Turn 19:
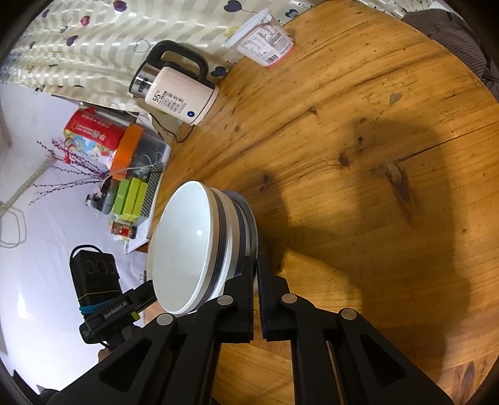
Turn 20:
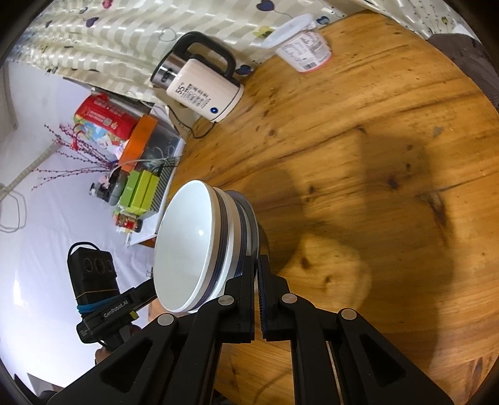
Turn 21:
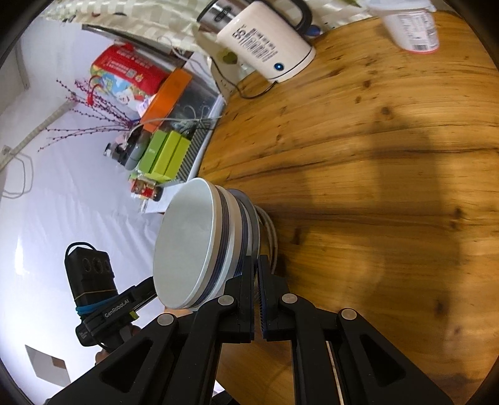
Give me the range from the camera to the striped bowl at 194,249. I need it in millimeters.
175mm

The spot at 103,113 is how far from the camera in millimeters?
685mm

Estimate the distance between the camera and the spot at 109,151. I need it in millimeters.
887mm

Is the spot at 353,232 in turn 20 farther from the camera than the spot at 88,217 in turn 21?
nope

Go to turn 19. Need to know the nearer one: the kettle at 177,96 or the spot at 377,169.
the spot at 377,169

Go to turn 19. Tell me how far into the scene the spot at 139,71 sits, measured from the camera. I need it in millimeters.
333mm

